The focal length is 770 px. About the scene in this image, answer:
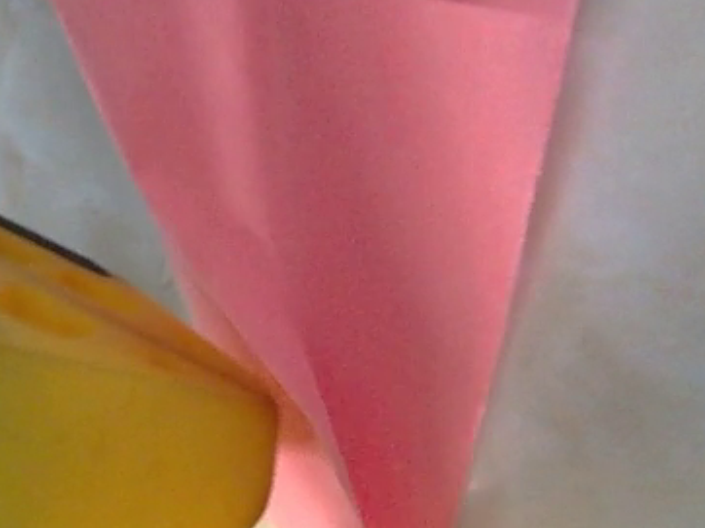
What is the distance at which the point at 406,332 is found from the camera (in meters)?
0.09

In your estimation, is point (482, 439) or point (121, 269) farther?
point (121, 269)

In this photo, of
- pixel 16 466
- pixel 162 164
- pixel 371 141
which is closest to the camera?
pixel 16 466

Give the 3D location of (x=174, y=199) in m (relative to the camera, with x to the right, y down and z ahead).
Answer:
(-0.027, -0.010, 0.116)

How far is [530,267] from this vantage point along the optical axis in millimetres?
77

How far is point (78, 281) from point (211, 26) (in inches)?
1.52

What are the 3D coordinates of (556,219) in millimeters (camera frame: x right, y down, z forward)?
(19, -4, 75)

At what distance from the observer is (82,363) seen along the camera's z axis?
2.65 inches

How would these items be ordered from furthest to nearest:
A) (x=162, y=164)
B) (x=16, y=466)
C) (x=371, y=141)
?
(x=162, y=164)
(x=371, y=141)
(x=16, y=466)

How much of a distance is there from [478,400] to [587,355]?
1.3cm

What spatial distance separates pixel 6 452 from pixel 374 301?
0.04 meters

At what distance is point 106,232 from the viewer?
0.13 meters

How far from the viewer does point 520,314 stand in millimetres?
78

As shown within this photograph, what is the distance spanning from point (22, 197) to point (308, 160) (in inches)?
3.41

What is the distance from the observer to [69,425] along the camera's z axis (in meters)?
0.07

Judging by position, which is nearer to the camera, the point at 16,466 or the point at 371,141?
the point at 16,466

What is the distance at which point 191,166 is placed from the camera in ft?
0.36

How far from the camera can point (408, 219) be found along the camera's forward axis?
85 millimetres

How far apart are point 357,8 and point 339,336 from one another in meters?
0.04

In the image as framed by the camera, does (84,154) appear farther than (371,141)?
Yes

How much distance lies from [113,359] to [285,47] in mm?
44

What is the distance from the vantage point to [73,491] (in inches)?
2.65

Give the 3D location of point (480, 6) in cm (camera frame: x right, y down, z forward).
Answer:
(1.2, -2.5, 7.7)
